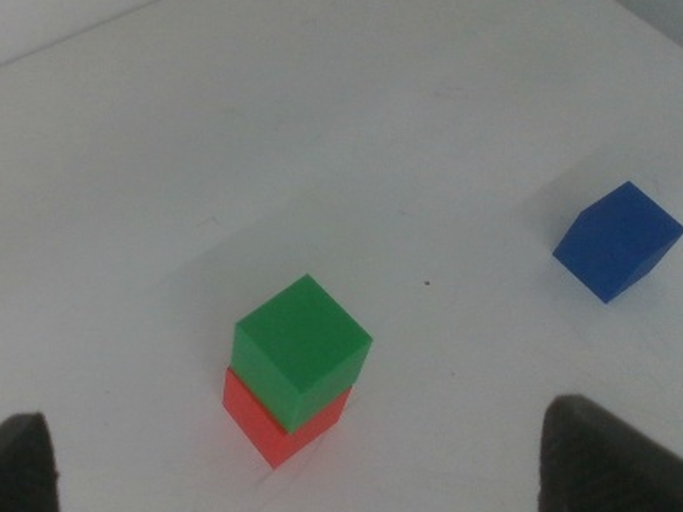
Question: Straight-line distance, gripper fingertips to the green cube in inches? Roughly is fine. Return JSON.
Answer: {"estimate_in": 11}

